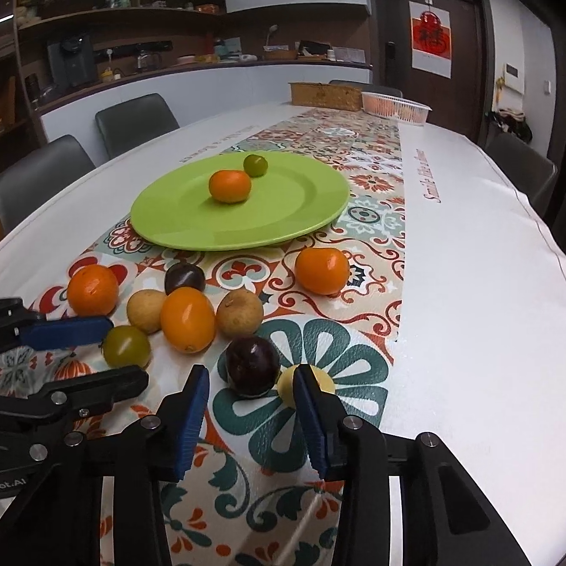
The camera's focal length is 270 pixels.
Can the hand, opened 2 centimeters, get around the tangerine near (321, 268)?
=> no
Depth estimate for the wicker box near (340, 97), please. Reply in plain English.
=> 71.3 centimeters from the camera.
